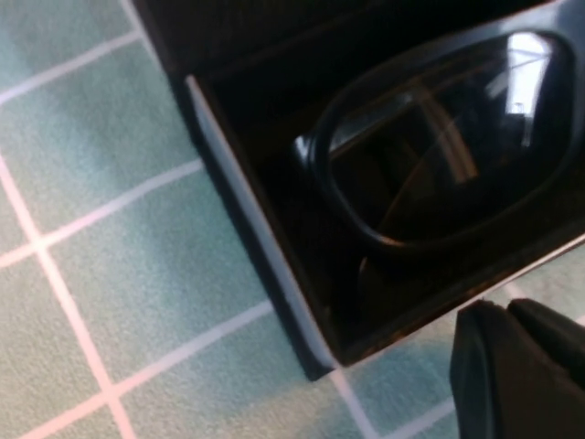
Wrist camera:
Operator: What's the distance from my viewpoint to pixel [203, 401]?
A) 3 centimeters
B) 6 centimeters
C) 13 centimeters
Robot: C)
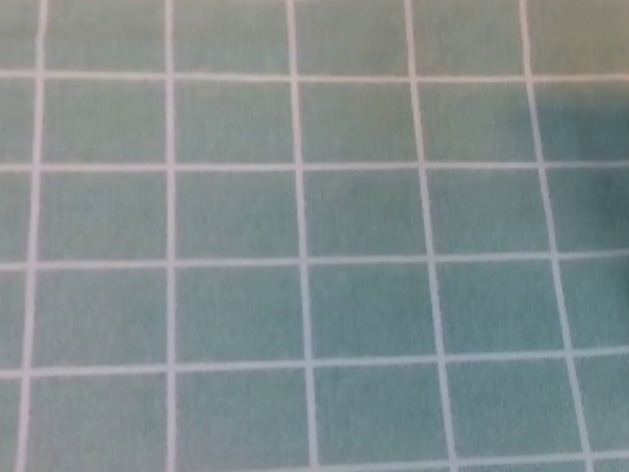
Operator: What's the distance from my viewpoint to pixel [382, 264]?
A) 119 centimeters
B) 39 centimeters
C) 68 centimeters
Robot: B)
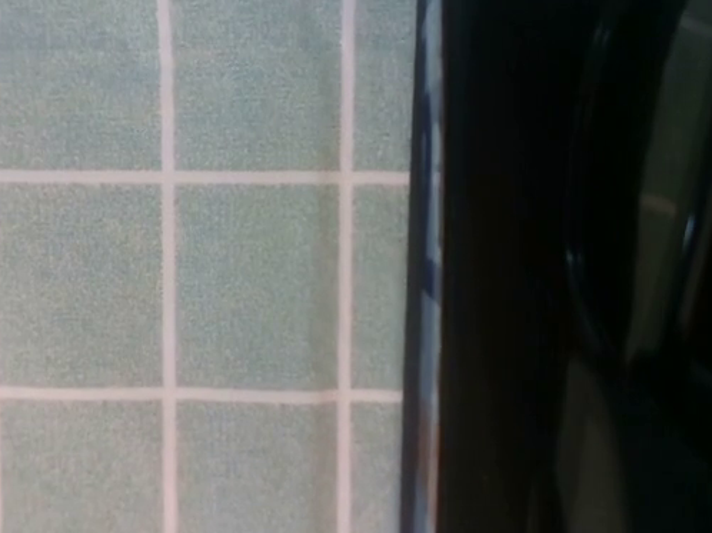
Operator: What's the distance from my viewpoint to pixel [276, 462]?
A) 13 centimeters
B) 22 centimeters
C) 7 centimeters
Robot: B)
